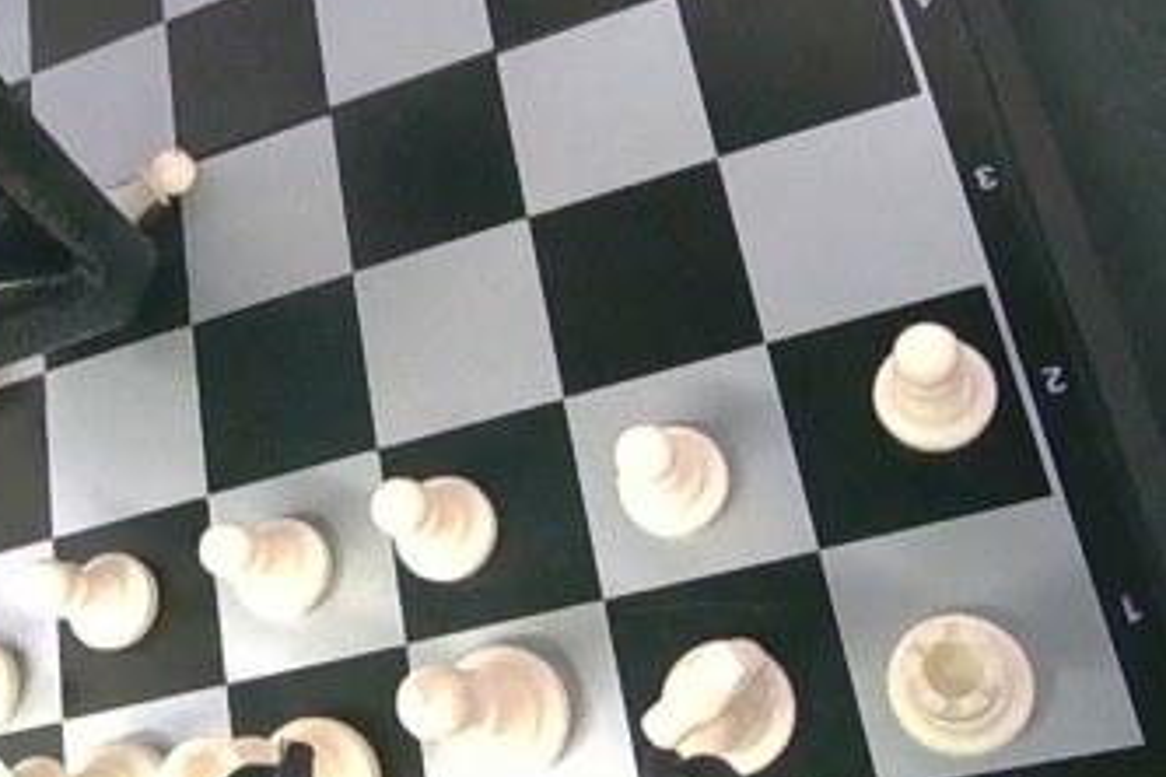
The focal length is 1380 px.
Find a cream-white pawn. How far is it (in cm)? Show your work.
Position in the image: (726, 694)
Endpoints: (667, 683), (791, 720)
Apparent size = √((791 - 667)² + (720 - 683)²) = 129 px
Actual size ≈ 1.7 cm
Distance from the camera = focal length · actual size / apparent size = 1380 · 1.7 / 129 = 18.2 cm
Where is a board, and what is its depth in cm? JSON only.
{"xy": [572, 40], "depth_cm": 23.0}
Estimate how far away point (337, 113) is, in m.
0.243
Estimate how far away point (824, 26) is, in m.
0.214
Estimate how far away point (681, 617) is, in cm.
19.5
